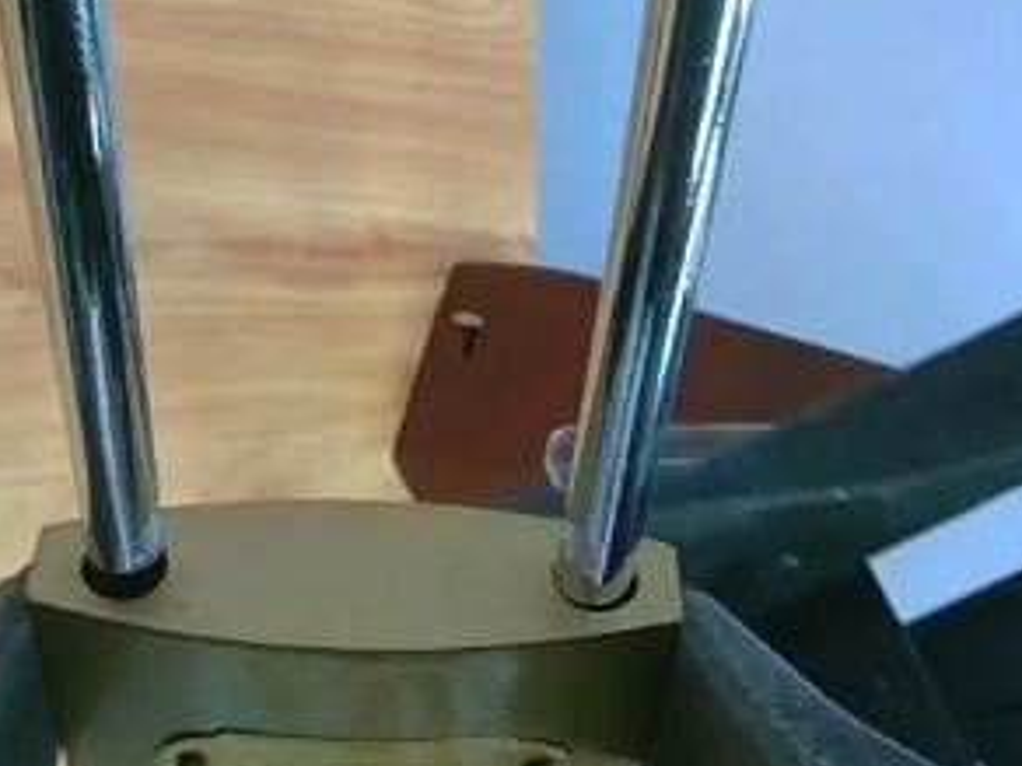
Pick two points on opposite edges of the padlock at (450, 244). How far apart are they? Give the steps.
True size ≈ 4.6 cm
Edges: (36, 244), (701, 244)
Size in the image = 701 - 36 = 665 px
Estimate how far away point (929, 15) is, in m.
0.695
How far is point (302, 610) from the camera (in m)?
0.125
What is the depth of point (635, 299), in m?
0.107
